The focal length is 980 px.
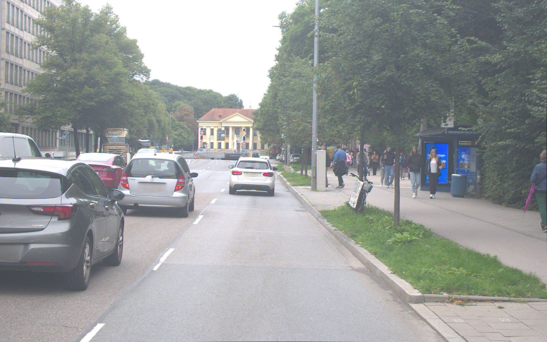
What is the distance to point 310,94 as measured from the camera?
4530 cm

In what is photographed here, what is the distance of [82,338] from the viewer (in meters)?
8.15

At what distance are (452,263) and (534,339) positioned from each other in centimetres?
605

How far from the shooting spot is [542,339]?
8195mm

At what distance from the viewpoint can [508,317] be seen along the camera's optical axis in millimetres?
9631

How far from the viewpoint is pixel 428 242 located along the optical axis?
16814 mm

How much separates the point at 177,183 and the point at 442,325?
14526mm

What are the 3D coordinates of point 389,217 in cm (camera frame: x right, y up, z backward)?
(270, -114, -2246)

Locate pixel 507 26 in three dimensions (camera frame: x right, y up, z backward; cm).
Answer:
(826, 490, -3417)

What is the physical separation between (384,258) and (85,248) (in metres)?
5.71

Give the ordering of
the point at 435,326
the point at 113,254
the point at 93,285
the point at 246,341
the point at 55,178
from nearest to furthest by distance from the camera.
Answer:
the point at 246,341
the point at 435,326
the point at 55,178
the point at 93,285
the point at 113,254

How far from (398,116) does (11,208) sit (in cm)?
1048

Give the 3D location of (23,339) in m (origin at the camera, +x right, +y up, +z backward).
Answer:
(-2.05, -1.41, -8.07)

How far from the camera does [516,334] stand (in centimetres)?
875

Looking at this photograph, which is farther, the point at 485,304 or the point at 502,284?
the point at 502,284

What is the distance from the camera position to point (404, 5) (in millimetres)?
18544

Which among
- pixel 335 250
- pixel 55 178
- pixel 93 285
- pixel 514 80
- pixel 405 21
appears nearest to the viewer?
pixel 55 178

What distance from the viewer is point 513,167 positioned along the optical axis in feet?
99.0

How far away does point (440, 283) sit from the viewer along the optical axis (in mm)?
11261

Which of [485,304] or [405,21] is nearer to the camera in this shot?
[485,304]

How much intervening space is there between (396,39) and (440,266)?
577cm

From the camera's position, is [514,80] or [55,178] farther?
[514,80]

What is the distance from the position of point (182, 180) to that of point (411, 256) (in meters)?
9.47
